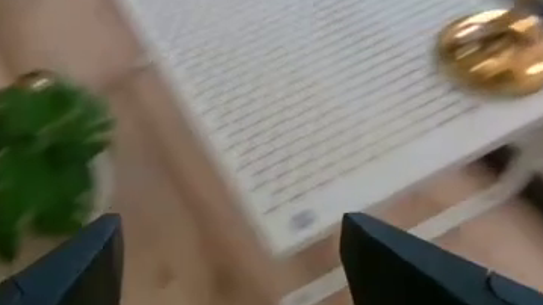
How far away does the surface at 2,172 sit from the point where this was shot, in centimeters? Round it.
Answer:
32 cm
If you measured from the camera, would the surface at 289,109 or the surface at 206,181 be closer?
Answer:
the surface at 289,109
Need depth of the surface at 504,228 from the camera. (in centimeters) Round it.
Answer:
41 cm
